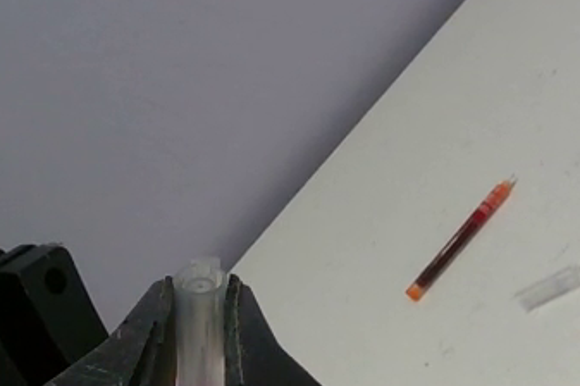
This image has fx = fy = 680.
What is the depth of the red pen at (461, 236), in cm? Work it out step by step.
Actual size: about 11.9 cm
Endpoints: (409, 297), (511, 180)
Apparent size = sqrt((511 - 409)^2 + (297 - 180)^2) = 155 px
Depth = focal length * actual size / apparent size = 680 * 11.9 / 155 = 52.2 cm
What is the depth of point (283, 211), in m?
0.733
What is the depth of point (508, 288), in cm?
47.2
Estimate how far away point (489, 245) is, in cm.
50.4
